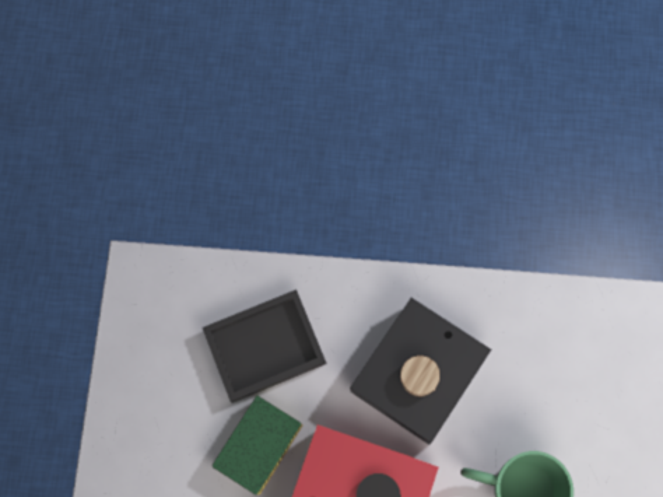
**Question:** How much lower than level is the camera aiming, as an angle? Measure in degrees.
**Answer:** 74

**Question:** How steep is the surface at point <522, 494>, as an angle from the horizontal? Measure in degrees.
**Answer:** 0

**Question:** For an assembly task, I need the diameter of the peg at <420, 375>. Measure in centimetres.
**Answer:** 4.2

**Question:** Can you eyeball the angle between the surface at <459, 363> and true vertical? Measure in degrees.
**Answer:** 90

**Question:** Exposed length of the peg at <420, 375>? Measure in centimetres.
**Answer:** 1.7

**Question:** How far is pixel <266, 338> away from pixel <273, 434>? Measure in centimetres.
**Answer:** 11.4

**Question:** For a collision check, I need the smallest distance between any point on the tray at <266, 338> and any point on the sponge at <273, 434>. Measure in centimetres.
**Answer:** 0.7

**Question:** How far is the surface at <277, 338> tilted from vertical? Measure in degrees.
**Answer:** 90

